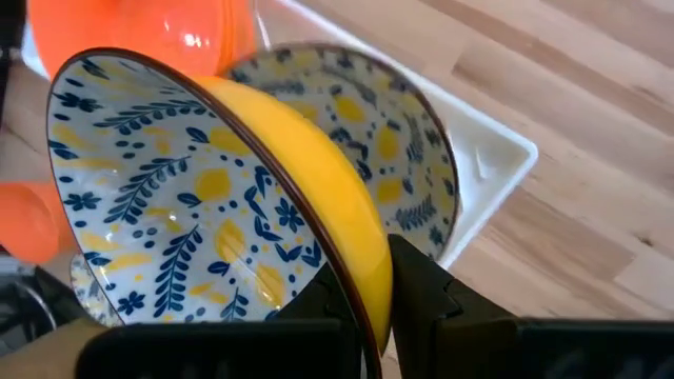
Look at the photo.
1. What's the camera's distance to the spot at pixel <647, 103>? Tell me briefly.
The depth is 29.5 cm.
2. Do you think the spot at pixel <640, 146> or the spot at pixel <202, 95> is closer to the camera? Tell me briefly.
Closer: the spot at pixel <202, 95>
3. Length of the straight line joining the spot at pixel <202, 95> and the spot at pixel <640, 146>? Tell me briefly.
Around 37.5 cm.
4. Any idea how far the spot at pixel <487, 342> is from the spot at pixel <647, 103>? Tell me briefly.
Approximately 36.5 cm.
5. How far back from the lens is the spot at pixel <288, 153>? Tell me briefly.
Looks like 7.5 cm.
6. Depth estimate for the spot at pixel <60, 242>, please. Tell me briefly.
I'd estimate 45.8 cm.
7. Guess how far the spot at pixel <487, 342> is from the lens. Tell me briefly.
Around 4.2 cm.
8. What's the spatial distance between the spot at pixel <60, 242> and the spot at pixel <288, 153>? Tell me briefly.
Just about 54.0 cm.
